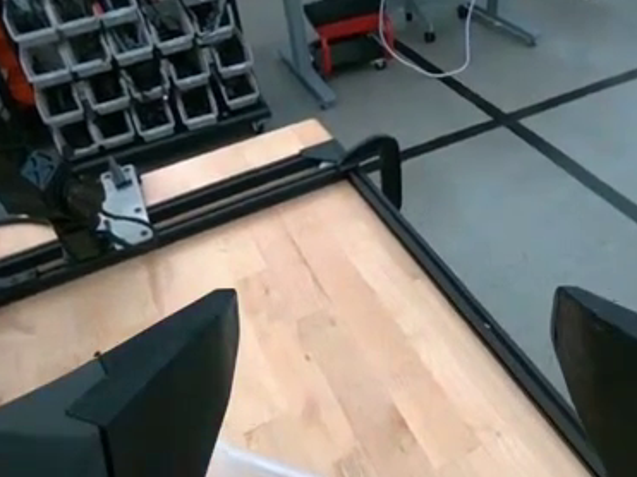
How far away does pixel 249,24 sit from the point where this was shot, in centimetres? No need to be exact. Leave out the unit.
344
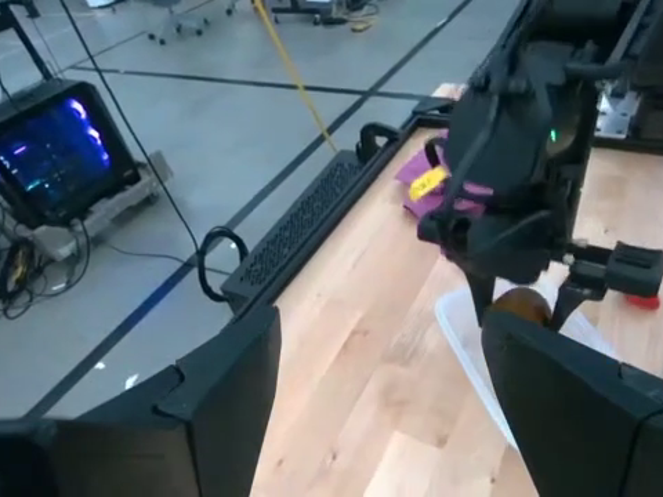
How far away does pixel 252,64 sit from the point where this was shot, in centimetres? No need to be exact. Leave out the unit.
376
